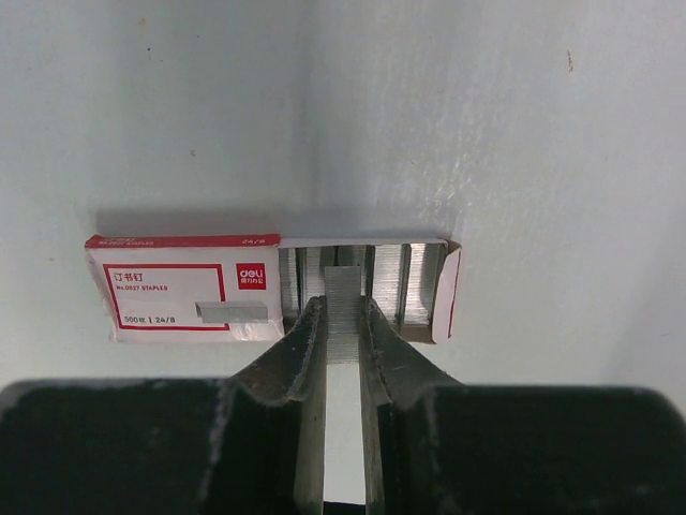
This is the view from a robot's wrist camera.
Point to a red-and-white staple box.
182,290
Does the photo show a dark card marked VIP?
no
which is deeper the point at 78,361 or the point at 74,128
Use a full sentence.
Between the point at 78,361 and the point at 74,128, the one lying at greater depth is the point at 78,361.
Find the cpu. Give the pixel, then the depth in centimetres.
This photo doesn't show any cpu.
